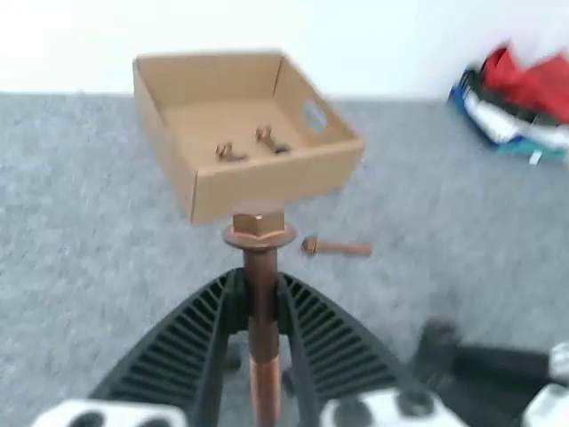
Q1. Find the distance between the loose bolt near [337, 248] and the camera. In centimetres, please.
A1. Roughly 39.9 centimetres from the viewpoint.

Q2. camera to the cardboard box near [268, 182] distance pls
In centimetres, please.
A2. I'd estimate 38.8 centimetres.

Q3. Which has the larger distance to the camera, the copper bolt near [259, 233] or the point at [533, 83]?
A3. The point at [533, 83], I'd say.

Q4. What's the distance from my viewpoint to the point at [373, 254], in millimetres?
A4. I'd estimate 417 millimetres.

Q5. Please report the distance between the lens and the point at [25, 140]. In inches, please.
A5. That's 15.8 inches.

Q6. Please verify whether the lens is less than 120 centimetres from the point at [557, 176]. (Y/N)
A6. Y.

